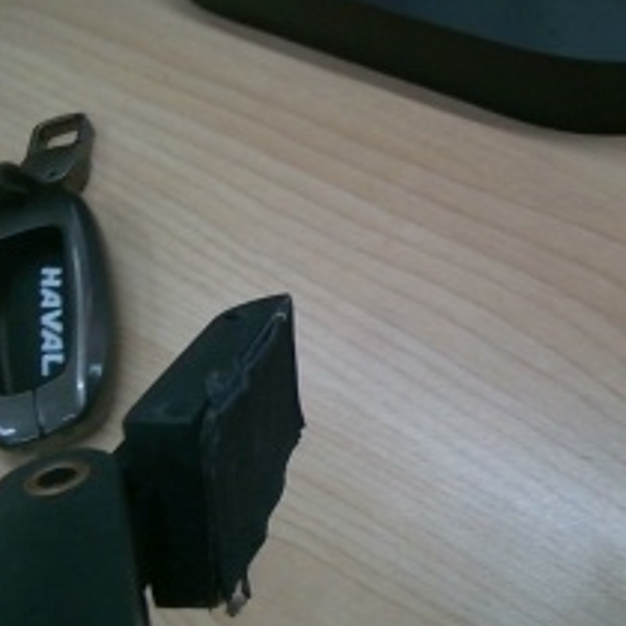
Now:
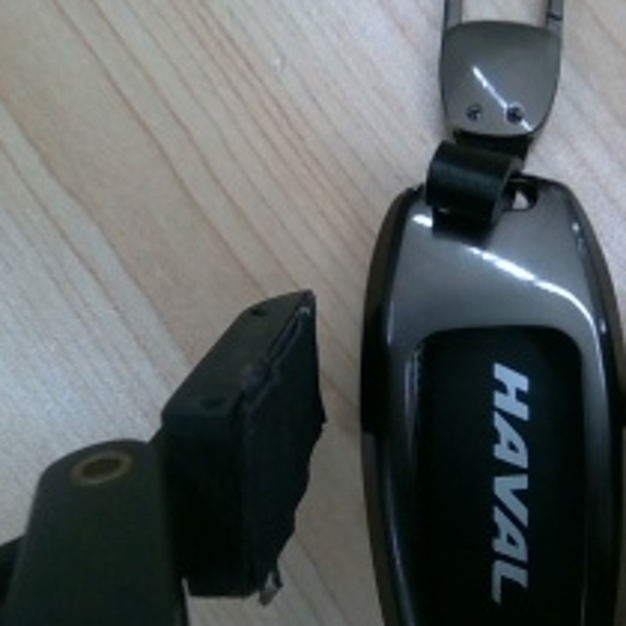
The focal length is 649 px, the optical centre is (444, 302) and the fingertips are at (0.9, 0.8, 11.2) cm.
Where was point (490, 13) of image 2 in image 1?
[59, 144]
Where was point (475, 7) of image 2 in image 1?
[53, 143]
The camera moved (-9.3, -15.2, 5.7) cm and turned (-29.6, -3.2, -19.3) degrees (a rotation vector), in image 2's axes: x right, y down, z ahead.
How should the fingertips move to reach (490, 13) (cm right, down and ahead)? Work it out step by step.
Same point in image 1: (59, 144)
Lens distortion: small
Corrected for the turn = (59, 144) rotated by (29.6, 3.2, 19.3) degrees = (133, -471)
Parallax in y = -471 - 13 = -484 px
Pixels from centre = -471 - 302 = -773 px
Depth = (focal length × move down - pixels from centre × move ahead) / parallax = (649 × (-15.2) - (-773) × 5.7) / (-484) = (-9864.8 - (-4406.1)) / (-484) = -5458.7 / (-484) = 11.3 cm
Right of the camera = (x - centre x) × depth / focal length = (490 - 444) × 11.3 / 649 = 0.8 cm
Down from the camera = (y - centre y) × depth / focal length = (13 - 302) × 11.3 / 649 = -5.0 cm
From the fingertips = (right, down, depth) - fingertips = (0.8, -5.0, 11.3) - (0.9, 0.8, 11.2) = (-0.1, -5.8, 0.1) cm
Between the fingers? no
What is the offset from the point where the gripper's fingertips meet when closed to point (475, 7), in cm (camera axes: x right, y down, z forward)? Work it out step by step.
Same point in image 1: (53, 143)
Lens distortion: small
Corrected for the turn = (53, 143) rotated by (29.6, 3.2, 19.3) degrees = (125, -476)
Parallax in y = -476 - 7 = -483 px
Pixels from centre = -476 - 302 = -778 px
Depth = (focal length × move down - pixels from centre × move ahead) / parallax = (649 × (-15.2) - (-778) × 5.7) / (-483) = (-9864.8 - (-4434.6)) / (-483) = -5430.2 / (-483) = 11.2 cm
Right of the camera = (x - centre x) × depth / focal length = (475 - 444) × 11.2 / 649 = 0.5 cm
Down from the camera = (y - centre y) × depth / focal length = (7 - 302) × 11.2 / 649 = -5.1 cm
From the fingertips = (right, down, depth) - fingertips = (0.5, -5.1, 11.2) - (0.9, 0.8, 11.2) = (-0.4, -5.9, 0.0) cm
Between the fingers? no
